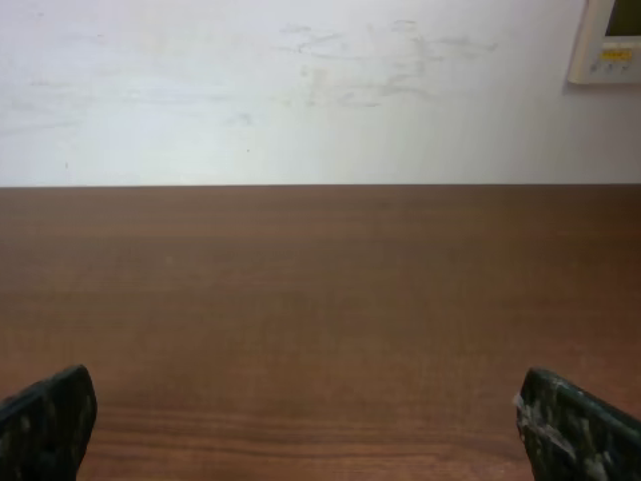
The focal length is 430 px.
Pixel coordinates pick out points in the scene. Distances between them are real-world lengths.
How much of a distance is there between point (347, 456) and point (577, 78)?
1.765ft

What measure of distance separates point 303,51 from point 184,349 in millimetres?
389

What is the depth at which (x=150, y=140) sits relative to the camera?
0.595 meters

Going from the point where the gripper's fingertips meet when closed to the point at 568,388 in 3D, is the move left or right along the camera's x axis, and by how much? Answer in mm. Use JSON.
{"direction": "right", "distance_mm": 49}

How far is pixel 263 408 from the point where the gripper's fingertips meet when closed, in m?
0.221

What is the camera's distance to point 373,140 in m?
0.600

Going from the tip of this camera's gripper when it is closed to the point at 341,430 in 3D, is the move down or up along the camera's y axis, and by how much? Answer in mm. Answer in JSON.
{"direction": "down", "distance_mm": 90}

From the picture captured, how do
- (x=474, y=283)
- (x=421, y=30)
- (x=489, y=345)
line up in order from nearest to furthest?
(x=489, y=345) → (x=474, y=283) → (x=421, y=30)

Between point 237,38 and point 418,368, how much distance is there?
0.440m

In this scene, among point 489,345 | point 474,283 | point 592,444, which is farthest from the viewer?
point 474,283

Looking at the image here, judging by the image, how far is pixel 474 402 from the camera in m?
0.303

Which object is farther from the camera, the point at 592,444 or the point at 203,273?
the point at 203,273

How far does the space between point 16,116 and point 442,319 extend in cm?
60.7

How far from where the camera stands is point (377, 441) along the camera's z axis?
277mm

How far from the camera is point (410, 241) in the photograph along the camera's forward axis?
1.623ft

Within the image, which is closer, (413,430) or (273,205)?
(413,430)

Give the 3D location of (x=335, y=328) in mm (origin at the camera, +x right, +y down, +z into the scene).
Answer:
(13, 74, 369)

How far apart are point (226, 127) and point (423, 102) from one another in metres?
0.266

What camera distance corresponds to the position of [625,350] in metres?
0.348

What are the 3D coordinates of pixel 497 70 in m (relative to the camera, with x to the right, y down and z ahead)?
(0.224, -0.216, 0.553)

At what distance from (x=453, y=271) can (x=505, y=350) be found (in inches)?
4.36

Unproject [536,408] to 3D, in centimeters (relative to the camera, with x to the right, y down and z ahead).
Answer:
(4.4, 3.4, 9.0)

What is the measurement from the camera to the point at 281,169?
619 mm

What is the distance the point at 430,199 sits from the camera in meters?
0.589

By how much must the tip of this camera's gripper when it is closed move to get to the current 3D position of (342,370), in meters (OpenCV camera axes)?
(0.019, 0.064, 0.233)

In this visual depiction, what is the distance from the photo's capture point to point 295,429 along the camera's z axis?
0.930 ft

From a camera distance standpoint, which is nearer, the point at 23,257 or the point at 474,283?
the point at 474,283
